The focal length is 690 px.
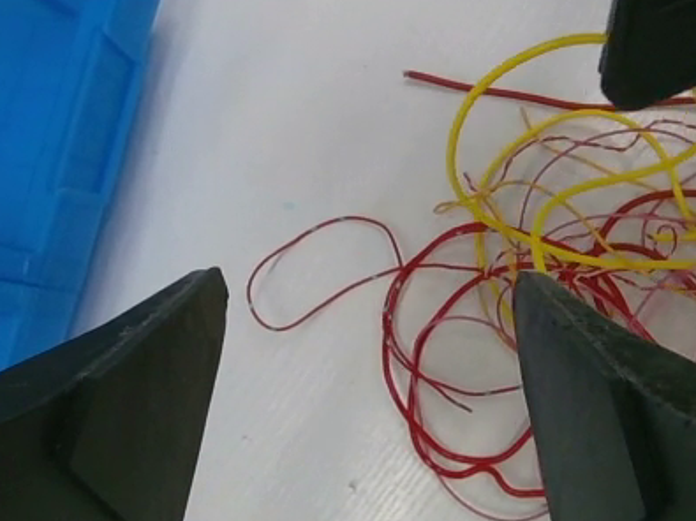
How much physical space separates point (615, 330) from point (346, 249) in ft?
0.69

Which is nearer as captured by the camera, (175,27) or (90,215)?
(90,215)

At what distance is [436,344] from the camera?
292mm

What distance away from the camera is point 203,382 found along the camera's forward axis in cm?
13.8

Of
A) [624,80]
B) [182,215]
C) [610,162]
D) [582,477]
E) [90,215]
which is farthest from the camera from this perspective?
[182,215]

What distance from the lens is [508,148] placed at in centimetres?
29.3

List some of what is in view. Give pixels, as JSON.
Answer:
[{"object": "cables", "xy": [654, 252]}]

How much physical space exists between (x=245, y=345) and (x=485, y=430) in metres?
0.11

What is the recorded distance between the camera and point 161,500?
11.5 centimetres

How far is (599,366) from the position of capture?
8.9cm

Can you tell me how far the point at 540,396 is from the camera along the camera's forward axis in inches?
4.88

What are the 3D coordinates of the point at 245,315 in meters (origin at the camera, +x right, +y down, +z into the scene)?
(-0.046, 0.025, 0.318)

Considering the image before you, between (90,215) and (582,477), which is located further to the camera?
(90,215)

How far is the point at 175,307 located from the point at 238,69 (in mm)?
240

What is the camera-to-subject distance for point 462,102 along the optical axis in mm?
303

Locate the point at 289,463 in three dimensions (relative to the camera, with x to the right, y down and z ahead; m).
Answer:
(-0.024, 0.086, 0.303)

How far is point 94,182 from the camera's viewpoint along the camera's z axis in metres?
0.32

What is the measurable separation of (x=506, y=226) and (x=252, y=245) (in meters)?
0.12
